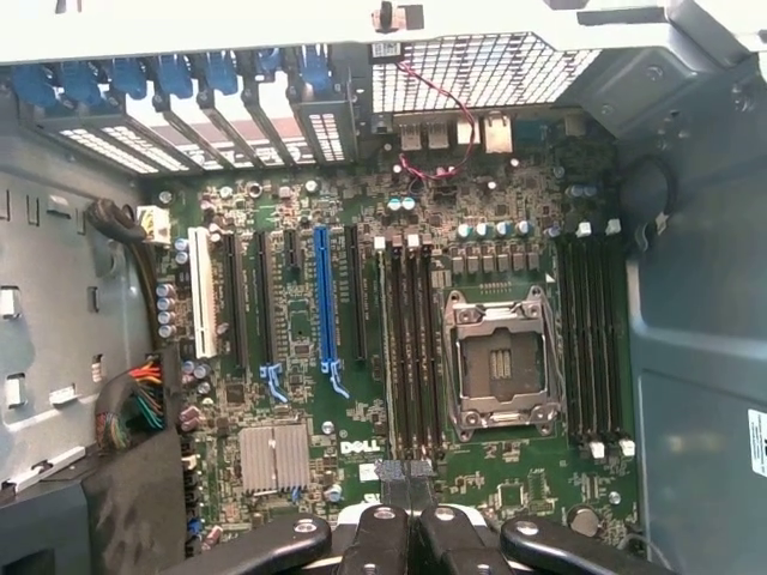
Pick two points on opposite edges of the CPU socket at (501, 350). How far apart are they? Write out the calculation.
Physical size ≈ 8.4 cm
Edge pixels: (498, 302), (507, 426)
Size in the image = sqrt((507 - 498)^2 + (426 - 302)^2) = 124 px
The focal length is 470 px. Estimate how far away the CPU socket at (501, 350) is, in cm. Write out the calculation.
Distance from the camera = focal length * physical size / size in the image = 470 * 8.4 / 124 = 31.8 cm
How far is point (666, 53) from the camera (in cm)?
19.6
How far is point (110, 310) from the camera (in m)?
0.279
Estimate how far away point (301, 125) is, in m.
0.241
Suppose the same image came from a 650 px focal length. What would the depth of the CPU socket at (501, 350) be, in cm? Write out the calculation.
Distance from the camera = focal length * physical size / size in the image = 650 * 8.4 / 124 = 44.0 cm
